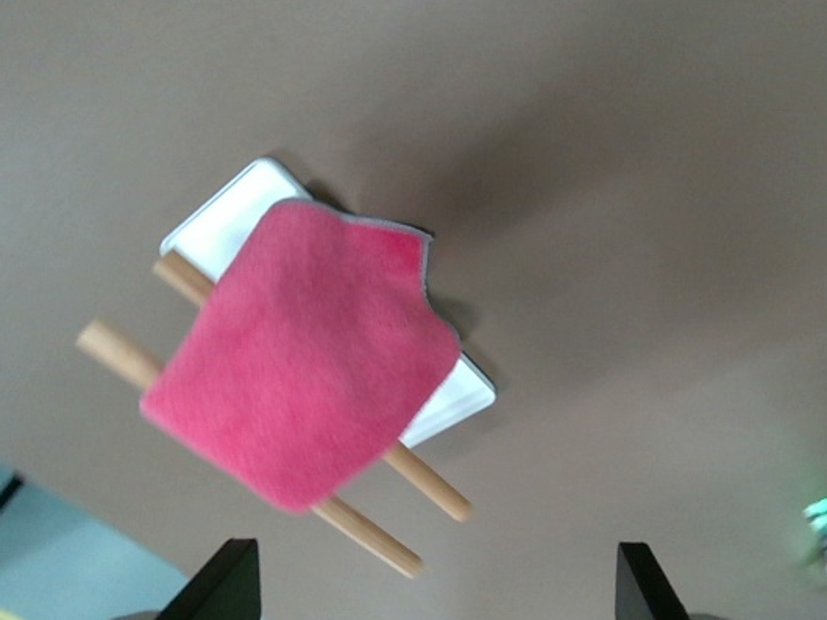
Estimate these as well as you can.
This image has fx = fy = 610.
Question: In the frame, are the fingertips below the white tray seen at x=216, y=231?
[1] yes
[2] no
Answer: 1

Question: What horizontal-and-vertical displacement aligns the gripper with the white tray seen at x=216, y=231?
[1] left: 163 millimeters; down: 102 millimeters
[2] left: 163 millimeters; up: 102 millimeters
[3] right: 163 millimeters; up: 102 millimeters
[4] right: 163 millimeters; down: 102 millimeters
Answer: 2

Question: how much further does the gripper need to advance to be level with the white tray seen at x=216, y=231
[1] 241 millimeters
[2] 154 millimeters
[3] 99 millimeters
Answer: 1

